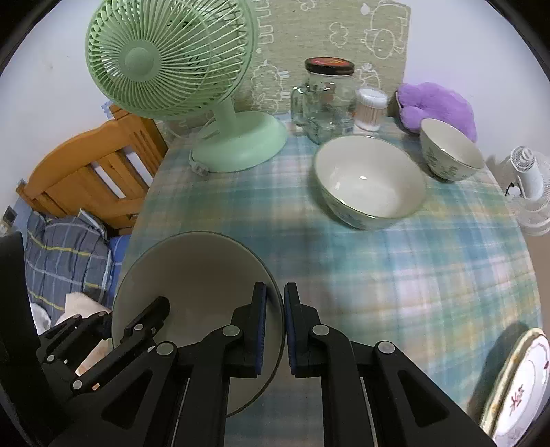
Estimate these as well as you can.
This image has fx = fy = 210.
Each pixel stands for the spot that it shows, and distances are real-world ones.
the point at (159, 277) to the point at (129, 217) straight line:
71.7 centimetres.
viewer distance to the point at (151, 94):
16.3 centimetres.
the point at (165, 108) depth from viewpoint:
19.0 centimetres.
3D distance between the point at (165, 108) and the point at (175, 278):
19.2 centimetres.
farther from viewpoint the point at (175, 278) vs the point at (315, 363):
The point at (175, 278).
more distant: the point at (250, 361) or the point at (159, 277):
The point at (159, 277).
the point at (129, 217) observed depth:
67.9 centimetres.
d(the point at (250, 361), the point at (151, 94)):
25.3 centimetres.
